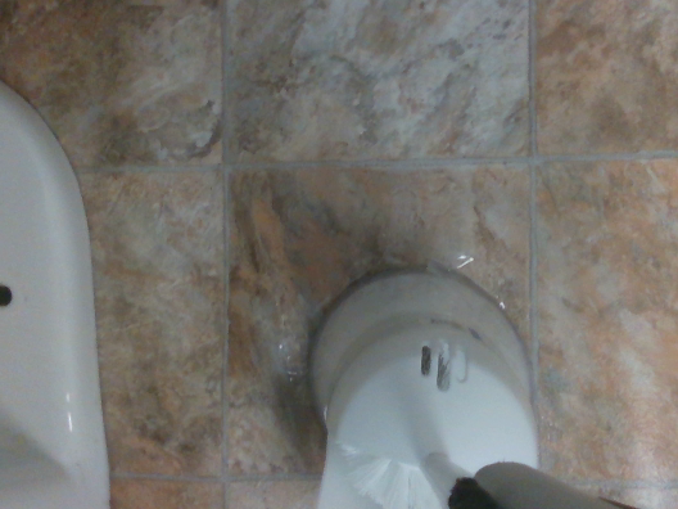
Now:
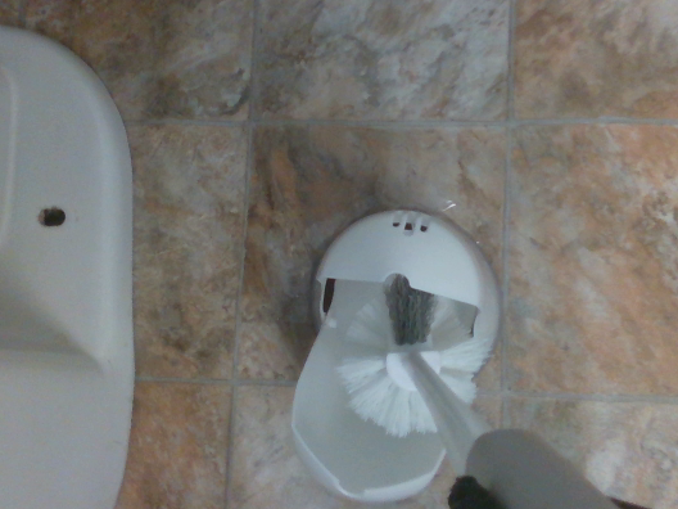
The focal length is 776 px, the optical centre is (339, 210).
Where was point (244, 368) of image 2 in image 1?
[236, 461]
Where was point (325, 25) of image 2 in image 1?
[308, 43]
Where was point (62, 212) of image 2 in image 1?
[8, 290]
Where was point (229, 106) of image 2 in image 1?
[198, 146]
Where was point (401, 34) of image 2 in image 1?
[400, 54]
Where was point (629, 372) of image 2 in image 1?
out of view
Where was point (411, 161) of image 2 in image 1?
[418, 208]
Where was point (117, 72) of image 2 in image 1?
[61, 108]
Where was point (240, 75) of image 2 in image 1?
[210, 108]
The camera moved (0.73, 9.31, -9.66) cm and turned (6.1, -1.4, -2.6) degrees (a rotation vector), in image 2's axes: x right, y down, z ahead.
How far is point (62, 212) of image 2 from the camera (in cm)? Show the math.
Same point in image 1: (8, 290)
Lens distortion: small
With the camera's turn undone = (8, 290) rotated by (-6.1, 1.4, 2.6) degrees = (20, 359)
Shift in y = 359 - 212 = 147 px
Pixels from centre = 359 - 210 = 149 px
Depth = (focal length * move down - pixels from centre * move ahead) / shift = (776 * 9.31 - 149 * (-9.66)) / 147 = (7224.56 - (-1439.34)) / 147 = 8663.9 / 147 = 58.9 cm
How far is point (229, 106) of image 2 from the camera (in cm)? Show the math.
Same point in image 1: (198, 146)
Lens distortion: small
With the camera's turn undone = (198, 146) rotated by (-6.1, 1.4, 2.6) degrees = (219, 223)
Shift in y = 223 - 106 = 117 px
Pixels from centre = 223 - 210 = 13 px
Depth = (focal length * move down - pixels from centre * move ahead) / shift = (776 * 9.31 - 13 * (-9.66)) / 117 = (7224.56 - (-125.58)) / 117 = 7350.14 / 117 = 62.8 cm
